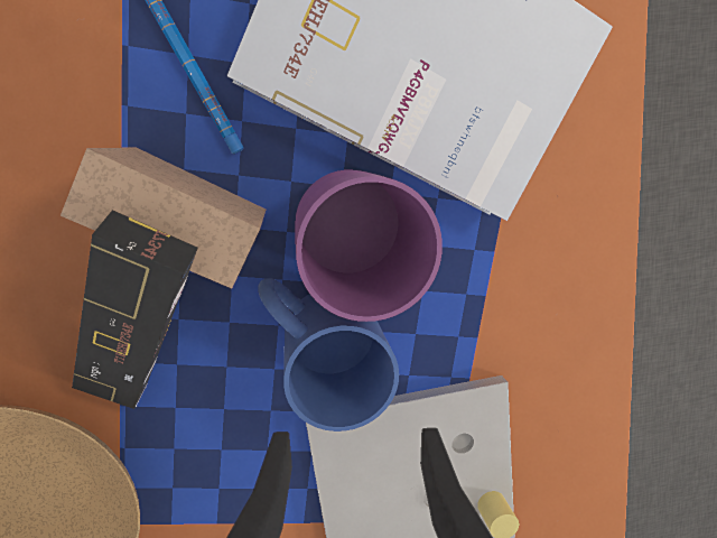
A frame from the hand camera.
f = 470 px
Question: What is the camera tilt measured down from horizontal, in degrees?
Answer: 73°

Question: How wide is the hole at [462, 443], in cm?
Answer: 1.9 cm

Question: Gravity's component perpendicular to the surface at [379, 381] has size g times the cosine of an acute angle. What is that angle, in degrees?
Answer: 90°

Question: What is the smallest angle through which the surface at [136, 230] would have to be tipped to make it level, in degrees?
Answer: 57°

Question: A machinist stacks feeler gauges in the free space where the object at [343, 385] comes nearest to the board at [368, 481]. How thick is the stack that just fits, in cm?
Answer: 2.8 cm

